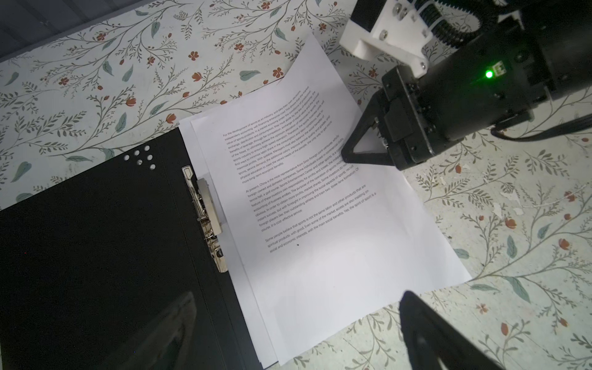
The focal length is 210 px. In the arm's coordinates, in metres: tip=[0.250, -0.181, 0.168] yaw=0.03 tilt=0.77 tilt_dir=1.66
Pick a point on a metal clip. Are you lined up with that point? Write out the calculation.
Metal clip: pixel (208, 217)
Where the gripper would land if it went straight down: (302, 274)
Offset right in the picture: about -0.113 m
Offset up in the picture: about 0.062 m
Picture right, in the arm's axes = (cos(yaw), sin(yaw)) = (cos(0.03), sin(0.03)) = (1.000, 0.030)
Picture up, in the arm's axes = (-sin(yaw), cos(yaw)) = (-0.030, 1.000)
Move = offset right * picture right + offset up * picture up = -0.113 * (1.000, 0.030) + 0.062 * (-0.030, 1.000) = (-0.115, 0.059) m
Target = tip + move = (0.250, -0.181) + (-0.115, 0.059) = (0.135, -0.122) m
Length of the move = sqrt((-0.115)^2 + 0.059^2) = 0.129 m
Lined up (within 0.02 m)? 0.129 >= 0.02, so no
